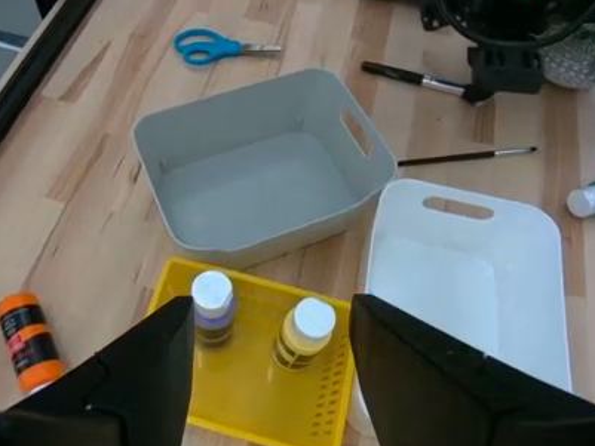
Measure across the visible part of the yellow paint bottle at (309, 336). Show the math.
Real size ≈ 3.2 cm
Edges: (282, 325), (327, 344)
Size in the image = √((327 − 282)² + (344 − 325)²) = 49 px
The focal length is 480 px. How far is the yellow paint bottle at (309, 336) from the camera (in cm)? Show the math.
Distance from the camera = focal length × real size ÷ size in the image = 480 × 3.2 ÷ 49 = 31.3 cm
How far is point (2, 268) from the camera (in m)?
0.428
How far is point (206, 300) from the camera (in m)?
0.312
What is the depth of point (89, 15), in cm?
58.6
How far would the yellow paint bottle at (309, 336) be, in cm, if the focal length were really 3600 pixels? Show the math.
Distance from the camera = focal length × real size ÷ size in the image = 3600 × 3.2 ÷ 49 = 235.1 cm
